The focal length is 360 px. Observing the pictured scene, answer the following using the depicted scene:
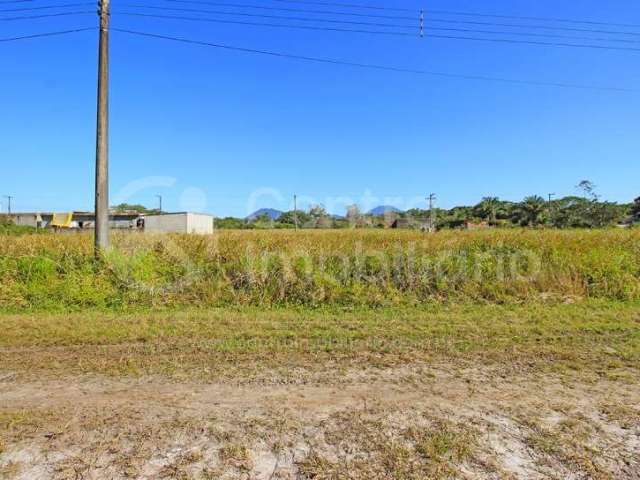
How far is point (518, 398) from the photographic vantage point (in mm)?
3160

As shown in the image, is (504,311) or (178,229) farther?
(178,229)

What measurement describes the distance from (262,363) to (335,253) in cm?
518

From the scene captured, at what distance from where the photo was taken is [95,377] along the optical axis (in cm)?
361

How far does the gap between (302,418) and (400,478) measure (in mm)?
929

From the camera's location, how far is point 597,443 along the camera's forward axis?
2.48 meters

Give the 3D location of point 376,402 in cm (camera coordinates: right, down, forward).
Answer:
(48, 137, 309)

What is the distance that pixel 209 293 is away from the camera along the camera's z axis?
24.3 feet

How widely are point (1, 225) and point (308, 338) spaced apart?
39.0 m

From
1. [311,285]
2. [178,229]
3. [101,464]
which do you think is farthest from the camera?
[178,229]

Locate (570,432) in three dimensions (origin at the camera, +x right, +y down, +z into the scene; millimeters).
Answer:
(1795, 1380, 2615)

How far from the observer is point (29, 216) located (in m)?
56.2

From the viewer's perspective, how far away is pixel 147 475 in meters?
2.15

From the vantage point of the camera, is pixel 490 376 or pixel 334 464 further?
pixel 490 376

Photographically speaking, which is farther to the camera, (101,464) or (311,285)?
(311,285)

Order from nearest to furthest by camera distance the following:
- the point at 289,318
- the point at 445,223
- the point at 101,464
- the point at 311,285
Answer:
the point at 101,464, the point at 289,318, the point at 311,285, the point at 445,223

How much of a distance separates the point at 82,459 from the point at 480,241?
1046 centimetres

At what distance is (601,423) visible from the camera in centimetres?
275

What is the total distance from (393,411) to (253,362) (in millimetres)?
1725

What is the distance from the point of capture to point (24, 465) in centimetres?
225

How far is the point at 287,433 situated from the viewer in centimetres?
260

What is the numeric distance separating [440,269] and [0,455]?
7708mm

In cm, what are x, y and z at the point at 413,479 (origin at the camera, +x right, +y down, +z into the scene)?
(54, 138, 210)
